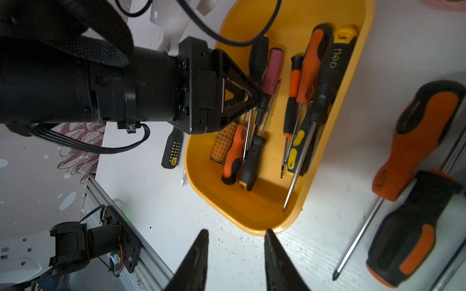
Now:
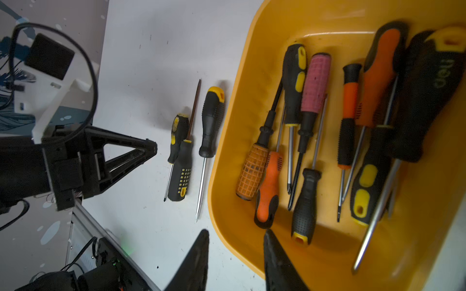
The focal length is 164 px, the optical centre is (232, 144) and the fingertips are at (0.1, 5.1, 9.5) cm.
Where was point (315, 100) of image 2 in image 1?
[270, 85]
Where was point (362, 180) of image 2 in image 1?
[294, 141]
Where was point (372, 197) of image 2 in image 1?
[298, 153]
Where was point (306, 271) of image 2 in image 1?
[245, 207]
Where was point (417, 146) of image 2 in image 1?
[325, 112]
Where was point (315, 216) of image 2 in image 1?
[257, 170]
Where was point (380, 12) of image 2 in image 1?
[313, 17]
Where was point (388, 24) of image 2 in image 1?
[318, 25]
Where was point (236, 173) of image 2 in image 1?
[211, 141]
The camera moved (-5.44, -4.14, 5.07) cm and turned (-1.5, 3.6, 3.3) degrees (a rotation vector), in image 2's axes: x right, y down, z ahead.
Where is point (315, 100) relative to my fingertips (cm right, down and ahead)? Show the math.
In image 1: (270, 85)
Lens distortion: small
With the camera's turn undone = (270, 85) rotated by (1.5, -3.6, -3.3) degrees = (256, 79)
Shift in x = 256 - 315 = -59 px
Pixels from centre = 256 - 232 = 24 px
Depth = (focal length * move right - pixels from centre * move ahead) / shift = (164 * (-5.44) - 24 * 5.07) / (-59) = (-892.16 - 121.68) / (-59) = -1013.84 / (-59) = 17.2 cm
Right of the camera ~ 8.8 cm
Down from the camera ~ -4.3 cm
Offset = (right, down, depth) - fingertips = (8.8, -4.3, 17.2) - (0.1, 5.1, 9.5) = (8.7, -9.4, 7.7) cm
If I closed now, would that point be between the fingertips? no
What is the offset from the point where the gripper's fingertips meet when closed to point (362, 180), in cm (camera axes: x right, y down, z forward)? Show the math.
In image 1: (294, 141)
Lens distortion: small
With the camera's turn undone = (294, 141) rotated by (1.5, -3.6, -3.3) degrees = (282, 134)
Shift in x = 282 - 362 = -80 px
Pixels from centre = 282 - 232 = 50 px
Depth = (focal length * move right - pixels from centre * move ahead) / shift = (164 * (-5.44) - 50 * 5.07) / (-80) = (-892.16 - 253.5) / (-80) = -1145.66 / (-80) = 14.3 cm
Right of the camera ~ 11.3 cm
Down from the camera ~ 3.0 cm
Offset = (right, down, depth) - fingertips = (11.3, 3.0, 14.3) - (0.1, 5.1, 9.5) = (11.2, -2.1, 4.8) cm
If I closed now, would that point be between the fingertips? no
